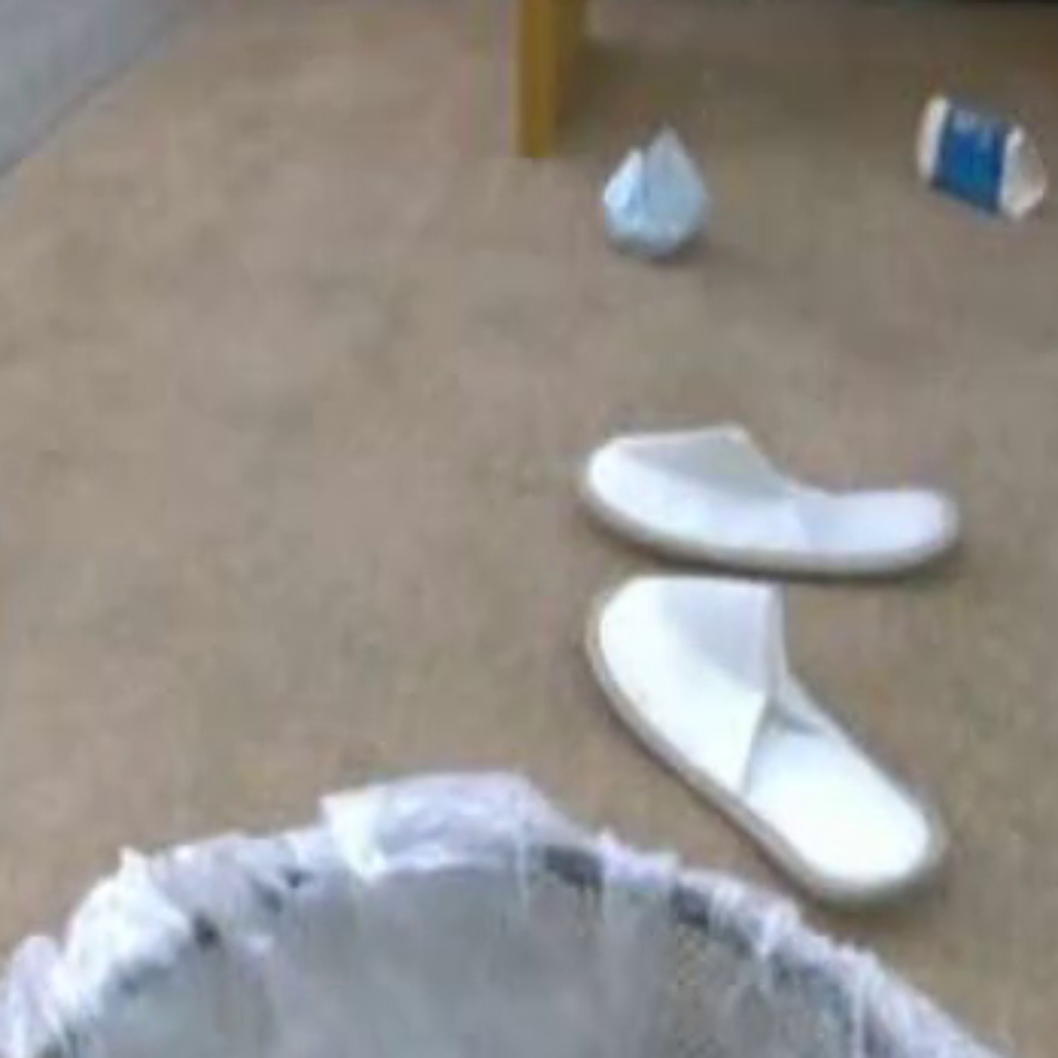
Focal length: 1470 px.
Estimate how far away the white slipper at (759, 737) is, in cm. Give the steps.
Actual size: about 22.2 cm
Edges: (645, 577), (874, 900)
Size in pixels = sqrt((874 - 645)^2 + (900 - 577)^2) = 396 px
Distance = focal length * actual size / size in pixels = 1470 * 22.2 / 396 = 82.4 cm
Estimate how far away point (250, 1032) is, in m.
0.372
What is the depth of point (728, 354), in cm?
121.0
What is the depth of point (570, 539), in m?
1.015
